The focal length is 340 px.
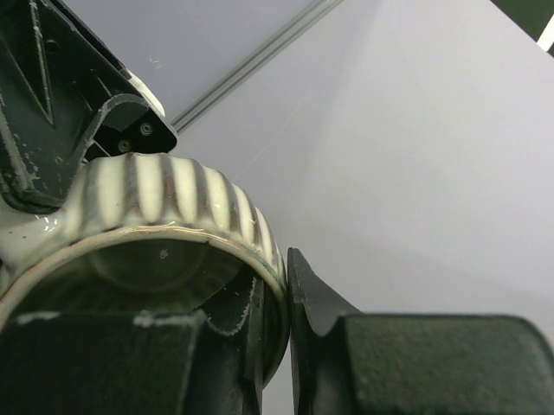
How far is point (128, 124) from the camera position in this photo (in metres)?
0.199

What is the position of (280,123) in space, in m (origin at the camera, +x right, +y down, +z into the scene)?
(-0.001, -0.216, 0.833)

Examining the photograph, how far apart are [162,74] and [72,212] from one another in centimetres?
78.8

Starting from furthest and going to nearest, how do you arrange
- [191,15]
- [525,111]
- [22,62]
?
[191,15], [525,111], [22,62]

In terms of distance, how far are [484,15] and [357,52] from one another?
26.3 cm

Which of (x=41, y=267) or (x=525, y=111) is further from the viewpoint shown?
(x=525, y=111)

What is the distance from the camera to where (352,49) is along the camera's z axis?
2.613 ft

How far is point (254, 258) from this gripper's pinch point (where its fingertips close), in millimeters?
48

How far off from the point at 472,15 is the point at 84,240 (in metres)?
0.882

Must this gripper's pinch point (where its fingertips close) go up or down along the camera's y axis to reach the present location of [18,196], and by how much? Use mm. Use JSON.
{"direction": "up", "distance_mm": 23}

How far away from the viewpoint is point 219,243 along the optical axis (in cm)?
9.3

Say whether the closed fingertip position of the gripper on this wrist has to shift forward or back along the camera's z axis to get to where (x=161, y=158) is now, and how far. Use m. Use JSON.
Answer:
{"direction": "back", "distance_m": 0.041}

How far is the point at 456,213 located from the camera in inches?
25.87

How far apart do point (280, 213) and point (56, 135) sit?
27.17 inches

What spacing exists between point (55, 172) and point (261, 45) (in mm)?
865

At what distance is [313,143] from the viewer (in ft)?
2.596

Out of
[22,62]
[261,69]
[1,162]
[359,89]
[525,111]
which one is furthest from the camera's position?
[261,69]

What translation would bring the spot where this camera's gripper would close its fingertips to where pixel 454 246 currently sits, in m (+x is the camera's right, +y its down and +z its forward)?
(0.338, 0.049, 0.499)

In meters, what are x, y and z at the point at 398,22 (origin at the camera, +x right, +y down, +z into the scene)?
(0.270, -0.431, 0.767)

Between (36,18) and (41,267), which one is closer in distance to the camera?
(41,267)

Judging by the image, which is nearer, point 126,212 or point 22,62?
point 126,212

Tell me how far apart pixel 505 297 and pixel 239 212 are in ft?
2.196

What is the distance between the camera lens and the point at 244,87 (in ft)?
2.915

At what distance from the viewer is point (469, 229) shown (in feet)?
2.113

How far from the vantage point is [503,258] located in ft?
2.020

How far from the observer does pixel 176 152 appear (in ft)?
3.063

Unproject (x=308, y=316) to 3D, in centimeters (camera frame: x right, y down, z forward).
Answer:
(0.6, 2.3, 7.5)
